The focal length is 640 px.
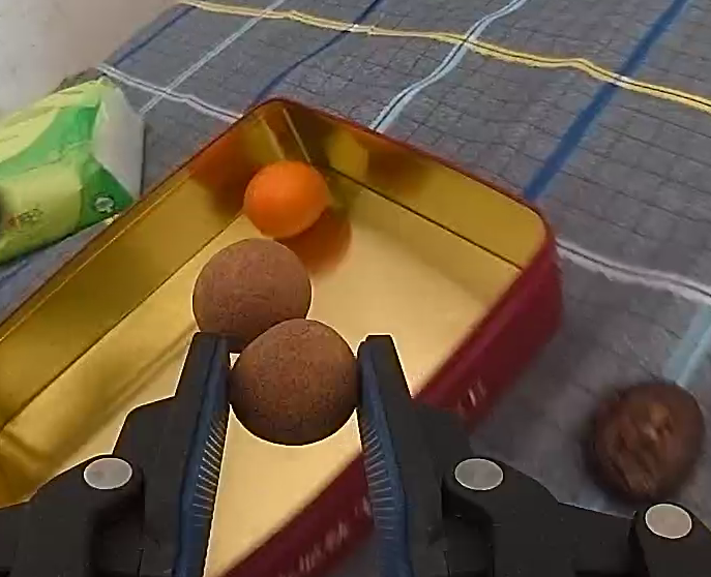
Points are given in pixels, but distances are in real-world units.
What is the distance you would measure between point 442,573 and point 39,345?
0.906 feet

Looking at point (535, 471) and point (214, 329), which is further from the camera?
point (535, 471)

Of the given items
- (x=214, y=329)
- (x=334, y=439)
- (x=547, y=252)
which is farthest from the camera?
(x=334, y=439)

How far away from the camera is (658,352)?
0.219 meters

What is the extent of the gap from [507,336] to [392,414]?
123mm

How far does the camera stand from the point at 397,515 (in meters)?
0.079

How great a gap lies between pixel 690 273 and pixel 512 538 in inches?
7.92

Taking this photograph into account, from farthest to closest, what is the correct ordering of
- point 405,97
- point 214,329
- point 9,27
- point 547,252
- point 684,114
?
point 9,27
point 405,97
point 684,114
point 547,252
point 214,329

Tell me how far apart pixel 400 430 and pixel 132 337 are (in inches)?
9.79

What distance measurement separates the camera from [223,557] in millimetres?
227

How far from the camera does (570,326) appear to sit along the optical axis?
0.786 feet

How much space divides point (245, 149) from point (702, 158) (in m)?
0.226

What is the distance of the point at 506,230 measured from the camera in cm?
24.3

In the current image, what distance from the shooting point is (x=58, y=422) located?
0.953ft

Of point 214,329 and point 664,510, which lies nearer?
point 664,510

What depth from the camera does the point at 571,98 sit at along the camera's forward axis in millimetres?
307

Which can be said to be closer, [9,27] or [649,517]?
[649,517]

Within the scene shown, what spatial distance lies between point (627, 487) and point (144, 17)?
116.1cm

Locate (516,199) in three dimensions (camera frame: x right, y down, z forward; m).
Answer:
(0.057, -0.030, 0.218)

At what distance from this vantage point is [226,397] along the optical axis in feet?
0.373

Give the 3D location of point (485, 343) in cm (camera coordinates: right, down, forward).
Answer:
(4.2, 1.8, 20.1)

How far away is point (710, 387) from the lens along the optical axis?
0.667 feet

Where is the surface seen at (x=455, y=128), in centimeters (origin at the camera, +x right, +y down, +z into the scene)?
(5.4, -8.3, 32.6)
